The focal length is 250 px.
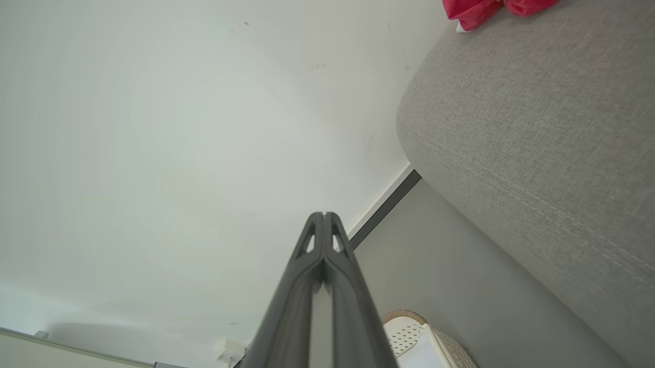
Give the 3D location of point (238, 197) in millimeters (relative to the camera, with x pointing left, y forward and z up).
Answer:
(245, 691, 18)

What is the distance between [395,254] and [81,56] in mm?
849

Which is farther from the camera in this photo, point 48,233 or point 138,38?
point 48,233

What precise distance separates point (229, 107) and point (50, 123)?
1.289 ft

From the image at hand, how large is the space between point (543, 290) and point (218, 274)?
0.838 meters

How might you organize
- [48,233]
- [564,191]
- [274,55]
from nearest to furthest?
[564,191], [274,55], [48,233]

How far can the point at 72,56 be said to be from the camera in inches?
18.41

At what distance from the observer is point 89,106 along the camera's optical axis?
0.519 meters

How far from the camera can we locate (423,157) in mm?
335

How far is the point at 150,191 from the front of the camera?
64.2 centimetres

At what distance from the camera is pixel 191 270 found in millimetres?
796

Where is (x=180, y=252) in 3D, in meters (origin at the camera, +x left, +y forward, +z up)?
(0.446, 0.754, -0.148)

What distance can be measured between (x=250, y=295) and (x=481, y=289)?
28.69 inches

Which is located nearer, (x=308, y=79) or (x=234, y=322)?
(x=308, y=79)

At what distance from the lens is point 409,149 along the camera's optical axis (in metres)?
0.379

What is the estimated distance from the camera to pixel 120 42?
473mm

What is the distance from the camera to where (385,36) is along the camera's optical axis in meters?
0.550

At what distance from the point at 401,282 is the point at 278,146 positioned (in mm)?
472

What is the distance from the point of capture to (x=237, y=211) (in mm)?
715

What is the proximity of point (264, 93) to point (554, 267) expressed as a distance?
1.914ft

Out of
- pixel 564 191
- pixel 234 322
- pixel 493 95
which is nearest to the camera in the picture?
pixel 564 191

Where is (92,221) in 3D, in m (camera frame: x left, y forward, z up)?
(0.636, 0.655, -0.048)

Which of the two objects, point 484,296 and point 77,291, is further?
point 77,291
